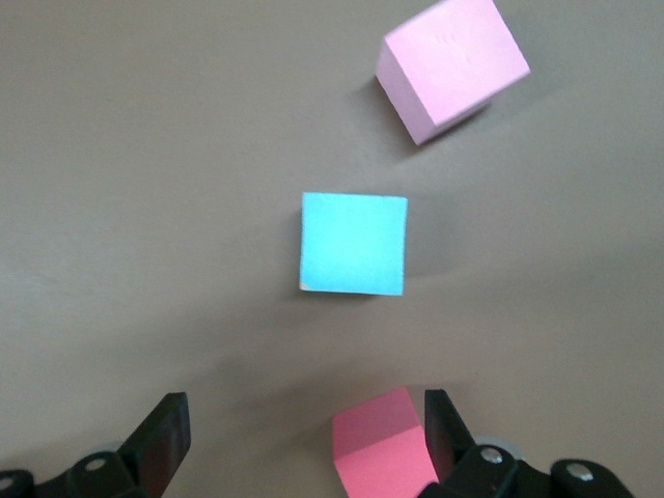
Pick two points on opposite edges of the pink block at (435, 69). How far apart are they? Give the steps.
Real size ≈ 7.8 cm
Edges: (389, 97), (506, 28)
Size in pixels = sqrt((506 - 389)^2 + (97 - 28)^2) = 136 px
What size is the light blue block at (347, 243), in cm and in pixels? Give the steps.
Real size ≈ 6.0 cm
Edges: (302, 241), (403, 246)
Size in pixels = sqrt((403 - 302)^2 + (246 - 241)^2) = 101 px
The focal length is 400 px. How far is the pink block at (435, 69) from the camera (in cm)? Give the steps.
Distance = focal length * real size / size in pixels = 400 * 7.8 / 136 = 22.9 cm
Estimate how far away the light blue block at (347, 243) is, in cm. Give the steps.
Distance = focal length * real size / size in pixels = 400 * 6.0 / 101 = 23.8 cm
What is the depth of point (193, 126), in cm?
29.0
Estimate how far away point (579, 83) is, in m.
0.280
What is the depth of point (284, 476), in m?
0.308
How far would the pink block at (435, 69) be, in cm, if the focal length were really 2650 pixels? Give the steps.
Distance = focal length * real size / size in pixels = 2650 * 7.8 / 136 = 152.0 cm
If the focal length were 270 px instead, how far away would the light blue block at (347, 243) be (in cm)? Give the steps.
Distance = focal length * real size / size in pixels = 270 * 6.0 / 101 = 16.0 cm
